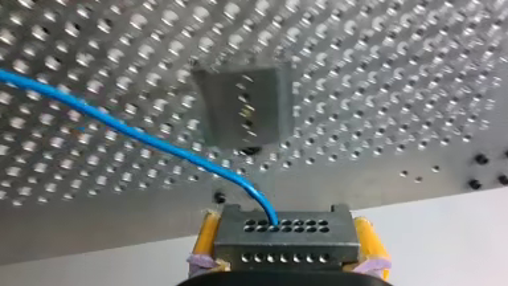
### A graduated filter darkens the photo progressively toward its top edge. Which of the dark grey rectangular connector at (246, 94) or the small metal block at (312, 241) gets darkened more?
the dark grey rectangular connector

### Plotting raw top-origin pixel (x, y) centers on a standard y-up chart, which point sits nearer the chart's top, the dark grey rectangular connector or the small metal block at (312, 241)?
the small metal block

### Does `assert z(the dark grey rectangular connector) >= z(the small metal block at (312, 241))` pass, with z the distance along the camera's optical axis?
yes

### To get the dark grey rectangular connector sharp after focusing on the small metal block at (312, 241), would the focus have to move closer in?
no

